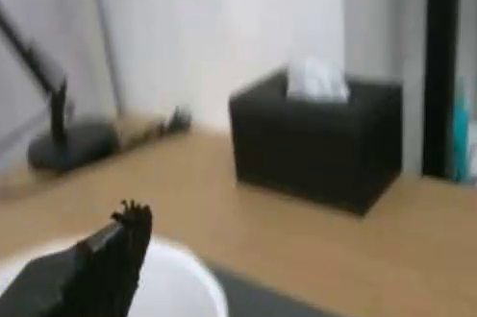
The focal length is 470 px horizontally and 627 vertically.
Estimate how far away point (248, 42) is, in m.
0.745
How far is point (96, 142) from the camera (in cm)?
77.0
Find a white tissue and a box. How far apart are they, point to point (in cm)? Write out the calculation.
White tissue: at (315, 80), depth ≈ 59.5 cm
Box: at (331, 155), depth ≈ 55.6 cm
Gap across the image ≈ 7.6 cm
Depth gap = 59.5 - 55.6 = 3.9 cm
Total distance = √(gap across the image² + depth gap²) = √(7.6² + 3.9²) = 8.5 cm
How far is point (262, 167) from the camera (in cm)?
62.6
